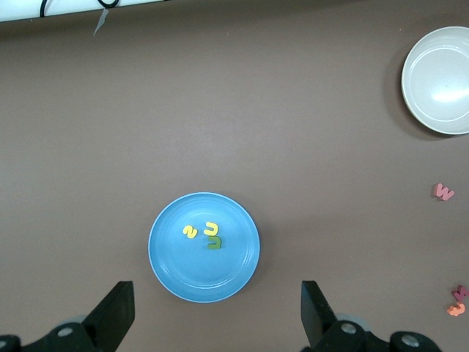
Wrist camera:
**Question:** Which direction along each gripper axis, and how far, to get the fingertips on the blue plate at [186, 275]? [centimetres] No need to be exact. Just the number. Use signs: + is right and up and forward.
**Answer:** -8, -14, 34

